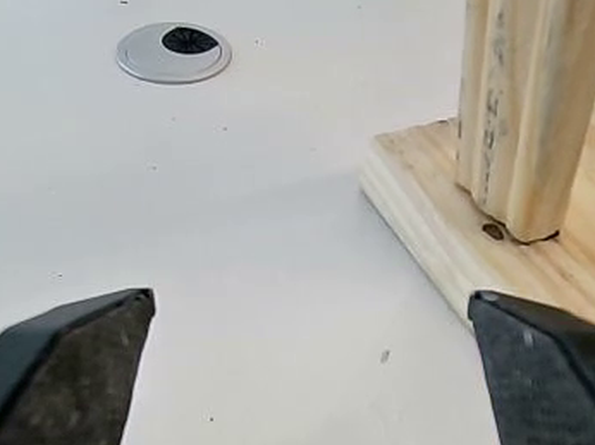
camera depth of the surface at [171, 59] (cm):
26.1
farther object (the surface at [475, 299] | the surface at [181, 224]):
surface at [181, 224]
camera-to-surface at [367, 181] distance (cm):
20.7
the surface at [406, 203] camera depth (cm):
18.7
